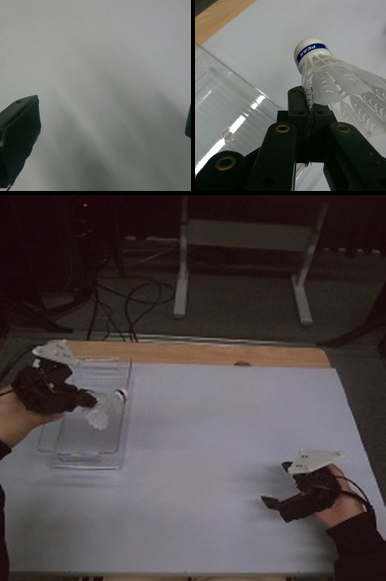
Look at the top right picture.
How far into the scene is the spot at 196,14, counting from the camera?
Depth: 49.9 inches.
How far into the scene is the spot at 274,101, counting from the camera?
Depth: 12.6 inches.
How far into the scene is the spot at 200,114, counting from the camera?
Depth: 12.0 inches.
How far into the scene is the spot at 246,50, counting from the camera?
Depth: 14.2 inches.
